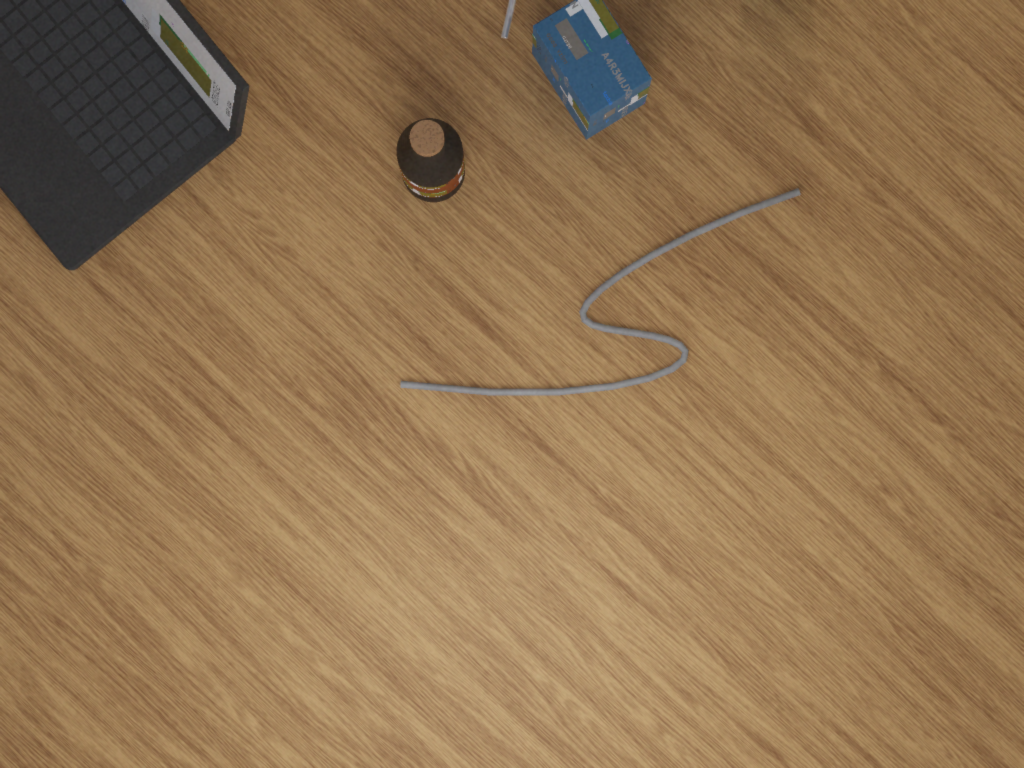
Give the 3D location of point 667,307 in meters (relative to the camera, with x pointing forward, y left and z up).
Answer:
(2.999, -0.146, 0.072)

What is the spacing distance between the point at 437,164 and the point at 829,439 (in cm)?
46.6

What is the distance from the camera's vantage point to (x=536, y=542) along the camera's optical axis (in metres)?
2.986

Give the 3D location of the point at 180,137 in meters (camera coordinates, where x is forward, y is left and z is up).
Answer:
(2.996, 0.311, 0.231)

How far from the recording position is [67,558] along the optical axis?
2985mm

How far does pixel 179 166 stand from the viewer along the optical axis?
117.93 inches

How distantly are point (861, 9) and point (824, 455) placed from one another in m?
0.423

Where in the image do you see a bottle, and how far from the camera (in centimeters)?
(431, 159), 281.3 centimeters

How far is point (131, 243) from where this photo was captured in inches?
118.24

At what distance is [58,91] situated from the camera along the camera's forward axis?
3.000 m

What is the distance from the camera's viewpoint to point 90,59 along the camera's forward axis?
9.845 ft

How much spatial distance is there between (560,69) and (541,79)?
154 mm

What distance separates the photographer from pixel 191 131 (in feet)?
9.831

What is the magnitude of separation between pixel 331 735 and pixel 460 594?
178 mm

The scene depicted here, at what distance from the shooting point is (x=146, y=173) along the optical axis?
299.4 centimetres
